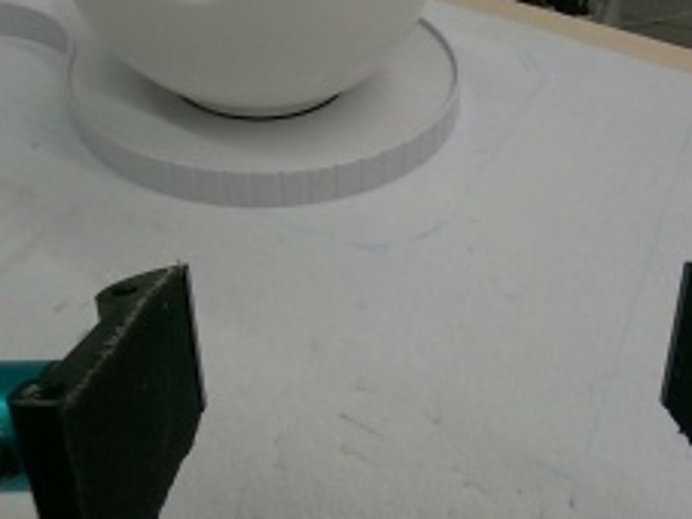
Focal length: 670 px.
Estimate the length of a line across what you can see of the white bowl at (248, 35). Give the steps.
Physical span: about 10.1 cm
Edge pixels: (105, 45), (394, 45)
Apparent span = 394 - 105 = 289 px
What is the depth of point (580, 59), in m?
0.333
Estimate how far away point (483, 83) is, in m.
0.311
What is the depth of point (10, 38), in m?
0.313
